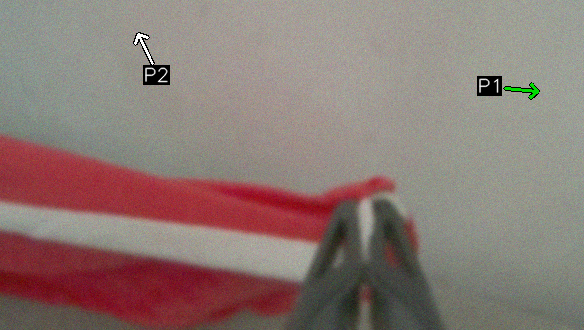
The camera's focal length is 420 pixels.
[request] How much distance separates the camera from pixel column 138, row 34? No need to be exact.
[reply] roughly 0.38 m
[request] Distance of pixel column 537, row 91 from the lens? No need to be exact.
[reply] roughly 0.27 m
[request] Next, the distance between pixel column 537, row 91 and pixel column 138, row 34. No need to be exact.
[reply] roughly 0.32 m
